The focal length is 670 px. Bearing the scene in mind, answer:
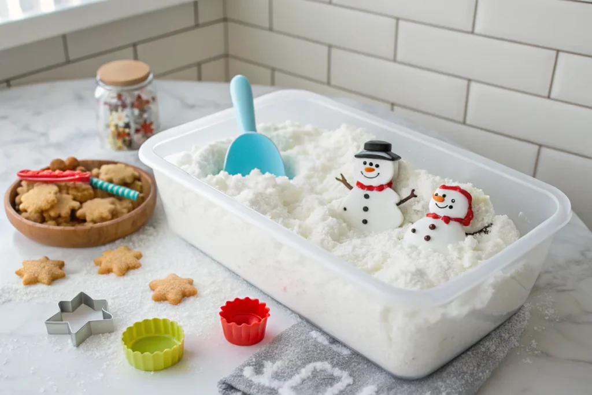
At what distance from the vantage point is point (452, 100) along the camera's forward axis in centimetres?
137

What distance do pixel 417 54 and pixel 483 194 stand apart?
59cm

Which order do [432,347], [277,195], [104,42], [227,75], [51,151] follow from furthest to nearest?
1. [227,75]
2. [104,42]
3. [51,151]
4. [277,195]
5. [432,347]

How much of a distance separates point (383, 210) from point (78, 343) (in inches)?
16.3

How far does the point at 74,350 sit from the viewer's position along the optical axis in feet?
2.52

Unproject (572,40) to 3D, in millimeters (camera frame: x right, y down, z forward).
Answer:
(481, -273, 1161)

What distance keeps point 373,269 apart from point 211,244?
0.81 ft

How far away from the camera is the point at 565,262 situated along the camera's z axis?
0.95 meters

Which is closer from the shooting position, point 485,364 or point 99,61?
point 485,364

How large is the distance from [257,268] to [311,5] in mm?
867

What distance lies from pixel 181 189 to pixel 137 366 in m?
0.26

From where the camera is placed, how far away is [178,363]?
0.75 metres

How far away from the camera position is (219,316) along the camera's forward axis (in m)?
0.83

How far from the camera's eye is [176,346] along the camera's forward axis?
2.43 feet

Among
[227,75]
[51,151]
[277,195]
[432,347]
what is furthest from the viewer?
[227,75]

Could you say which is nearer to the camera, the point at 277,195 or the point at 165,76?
the point at 277,195

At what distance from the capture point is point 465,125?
1375 millimetres

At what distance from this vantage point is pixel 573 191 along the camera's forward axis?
127 cm

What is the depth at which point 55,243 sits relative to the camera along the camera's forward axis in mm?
950

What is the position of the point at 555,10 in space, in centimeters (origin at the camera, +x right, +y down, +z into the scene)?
(45, -32, 116)

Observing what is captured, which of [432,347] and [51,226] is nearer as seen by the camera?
[432,347]

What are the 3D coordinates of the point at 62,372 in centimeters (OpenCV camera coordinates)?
(-26, 19, 73)

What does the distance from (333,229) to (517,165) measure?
64 centimetres
